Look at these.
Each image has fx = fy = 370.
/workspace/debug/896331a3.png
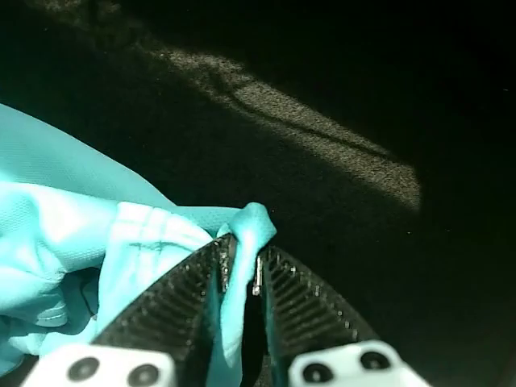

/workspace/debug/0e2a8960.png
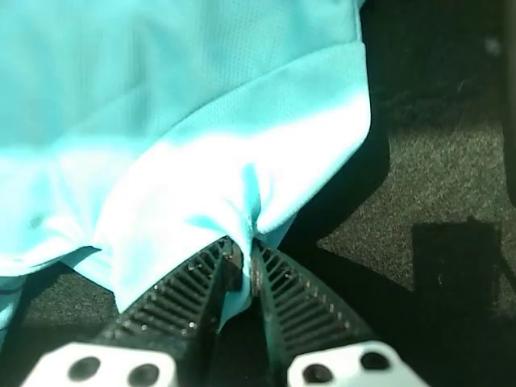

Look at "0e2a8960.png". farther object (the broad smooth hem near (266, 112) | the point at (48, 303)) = point at (48, 303)
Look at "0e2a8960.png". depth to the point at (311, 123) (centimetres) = 13.4
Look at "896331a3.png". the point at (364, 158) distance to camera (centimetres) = 22.6
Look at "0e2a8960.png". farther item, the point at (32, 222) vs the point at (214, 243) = point at (32, 222)
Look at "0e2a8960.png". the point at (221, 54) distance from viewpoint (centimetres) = 14.1
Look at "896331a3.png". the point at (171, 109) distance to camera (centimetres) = 22.8
